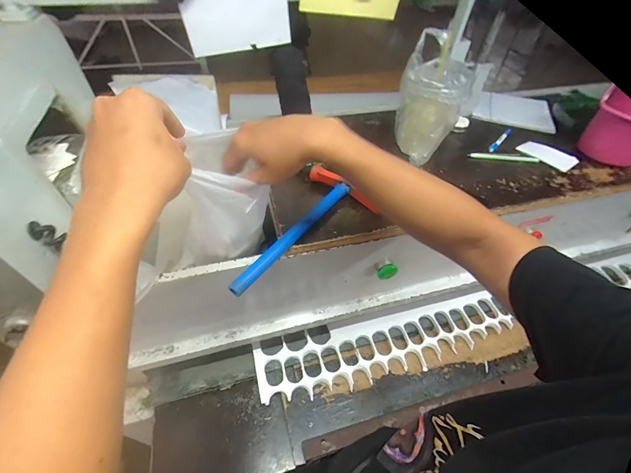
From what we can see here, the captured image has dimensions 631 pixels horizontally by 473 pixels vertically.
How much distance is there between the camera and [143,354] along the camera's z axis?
547mm

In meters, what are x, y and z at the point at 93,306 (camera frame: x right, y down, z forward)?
(-0.133, 0.042, 0.181)

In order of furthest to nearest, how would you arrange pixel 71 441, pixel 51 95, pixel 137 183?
pixel 51 95
pixel 137 183
pixel 71 441

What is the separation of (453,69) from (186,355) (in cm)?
69.7

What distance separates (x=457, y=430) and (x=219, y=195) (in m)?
0.39

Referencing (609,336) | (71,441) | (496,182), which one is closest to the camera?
(71,441)

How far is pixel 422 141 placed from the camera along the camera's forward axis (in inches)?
22.78

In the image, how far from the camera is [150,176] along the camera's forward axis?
0.717 feet

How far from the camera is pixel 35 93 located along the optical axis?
0.42m

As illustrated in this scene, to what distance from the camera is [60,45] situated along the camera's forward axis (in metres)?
0.53

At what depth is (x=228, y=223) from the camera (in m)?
0.38

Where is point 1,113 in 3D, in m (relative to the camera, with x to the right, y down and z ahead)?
(-0.371, -0.146, 0.355)

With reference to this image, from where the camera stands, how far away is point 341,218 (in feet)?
1.65

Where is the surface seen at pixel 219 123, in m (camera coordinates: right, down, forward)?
(-0.224, -0.264, 0.705)

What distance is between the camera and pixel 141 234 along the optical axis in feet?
0.68

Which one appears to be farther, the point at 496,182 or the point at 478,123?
the point at 478,123

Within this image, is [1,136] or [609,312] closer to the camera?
[609,312]

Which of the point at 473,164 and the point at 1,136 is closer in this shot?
the point at 1,136

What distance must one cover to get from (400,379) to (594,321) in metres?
0.44

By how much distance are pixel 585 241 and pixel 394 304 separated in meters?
0.53

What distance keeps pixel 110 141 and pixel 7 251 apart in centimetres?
22.3

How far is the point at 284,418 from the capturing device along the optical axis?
0.58 m

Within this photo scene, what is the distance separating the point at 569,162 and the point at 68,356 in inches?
31.16
